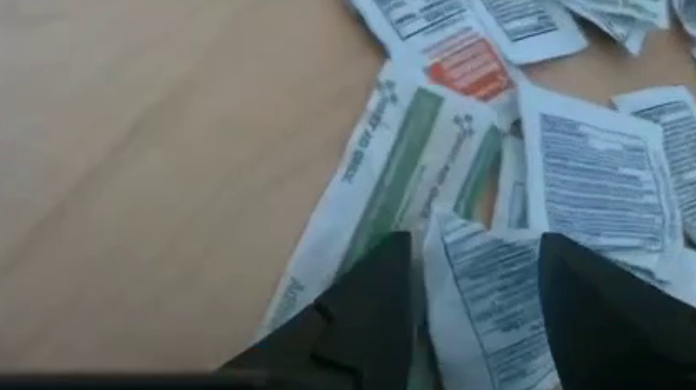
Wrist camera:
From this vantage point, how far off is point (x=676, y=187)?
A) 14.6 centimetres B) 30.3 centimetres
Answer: A
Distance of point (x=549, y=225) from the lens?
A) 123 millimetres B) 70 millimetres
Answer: A
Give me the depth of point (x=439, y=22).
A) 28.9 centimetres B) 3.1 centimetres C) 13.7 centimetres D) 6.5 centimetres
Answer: C
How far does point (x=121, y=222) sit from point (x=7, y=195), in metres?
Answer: 0.018 metres
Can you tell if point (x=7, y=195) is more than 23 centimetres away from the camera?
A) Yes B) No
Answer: B
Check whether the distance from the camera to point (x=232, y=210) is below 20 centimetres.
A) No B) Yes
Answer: B
